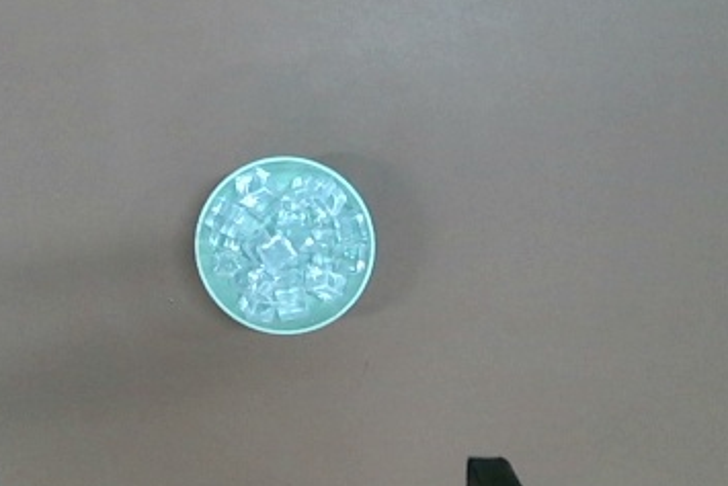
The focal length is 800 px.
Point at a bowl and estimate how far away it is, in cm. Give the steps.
Pixel: (210, 275)
Opposite edges: (195, 246), (376, 246)
Apparent size = 376 - 195 = 181 px
True size ≈ 13.6 cm
Distance = focal length · true size / apparent size = 800 · 13.6 / 181 = 60.1 cm
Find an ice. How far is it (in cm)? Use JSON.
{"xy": [281, 245], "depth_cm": 60.9}
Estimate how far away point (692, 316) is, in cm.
64.1
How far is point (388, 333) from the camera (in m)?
0.650
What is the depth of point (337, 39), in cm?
62.7
